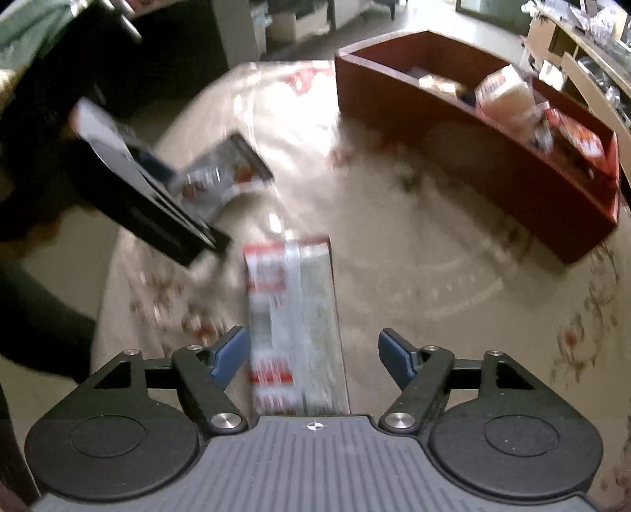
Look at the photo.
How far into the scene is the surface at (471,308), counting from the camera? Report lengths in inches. 7.5 inches
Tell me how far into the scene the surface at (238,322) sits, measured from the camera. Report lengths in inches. 7.8 inches
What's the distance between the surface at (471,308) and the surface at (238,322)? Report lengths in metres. 0.166 metres
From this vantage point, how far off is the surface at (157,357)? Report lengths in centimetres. 18.9 centimetres
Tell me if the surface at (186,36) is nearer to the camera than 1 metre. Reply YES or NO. YES
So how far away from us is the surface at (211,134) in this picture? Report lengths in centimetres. 29.6 centimetres
